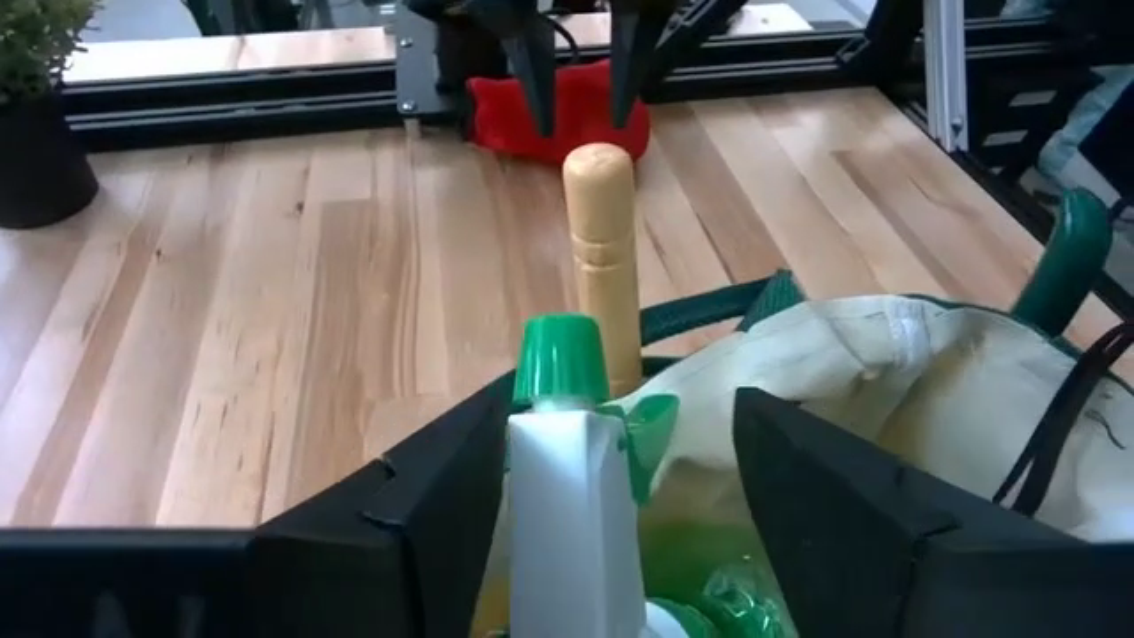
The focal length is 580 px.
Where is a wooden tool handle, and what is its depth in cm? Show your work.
Pixel: (601, 233)
Opposite edges: (575, 272), (637, 267)
Span in the image = √((637 - 575)² + (272 - 267)²) = 62 px
True span ≈ 1.6 cm
Distance = focal length · true span / span in the image = 580 · 1.6 / 62 = 15.0 cm
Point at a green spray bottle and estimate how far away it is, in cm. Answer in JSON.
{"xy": [564, 445], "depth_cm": 9.1}
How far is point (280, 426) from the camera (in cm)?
28.9
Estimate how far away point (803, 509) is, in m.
0.080
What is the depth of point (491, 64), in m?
0.437
